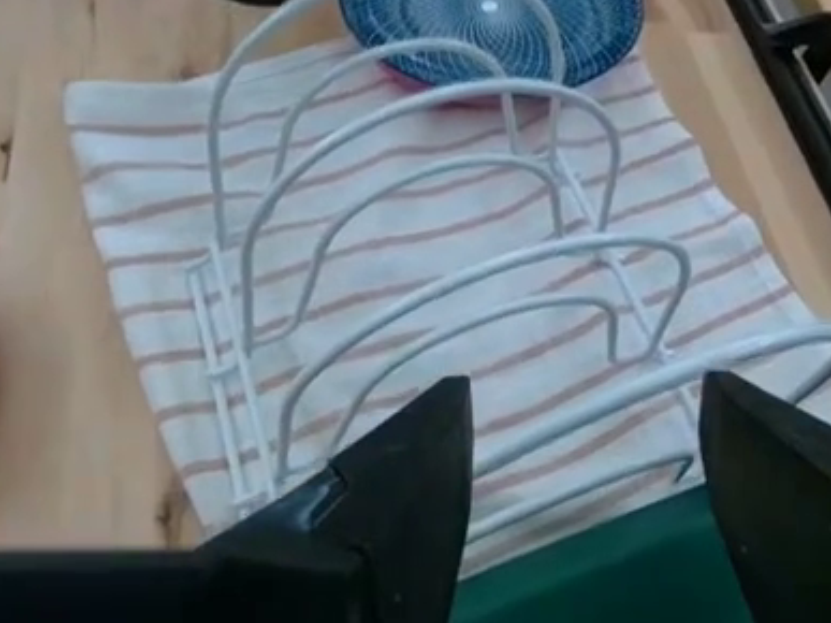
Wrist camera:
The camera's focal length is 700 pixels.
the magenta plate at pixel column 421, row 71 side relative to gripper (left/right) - Left
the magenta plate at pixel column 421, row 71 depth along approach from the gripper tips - 412 mm
